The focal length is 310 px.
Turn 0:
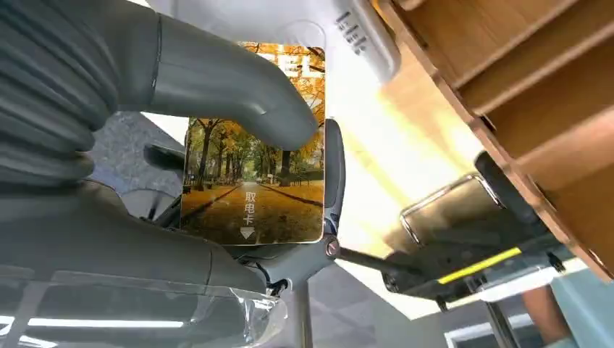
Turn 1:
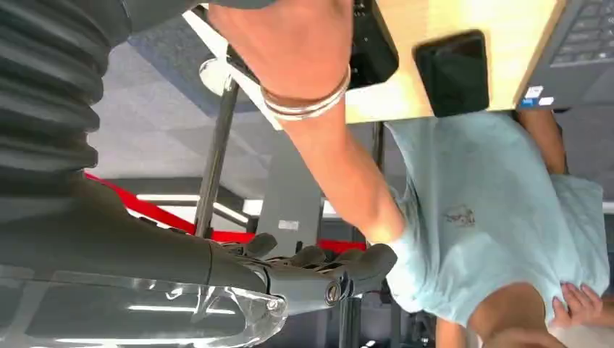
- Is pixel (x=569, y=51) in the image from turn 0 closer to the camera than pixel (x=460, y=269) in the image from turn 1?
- yes
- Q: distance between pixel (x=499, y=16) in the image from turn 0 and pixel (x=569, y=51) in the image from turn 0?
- 3.0 cm
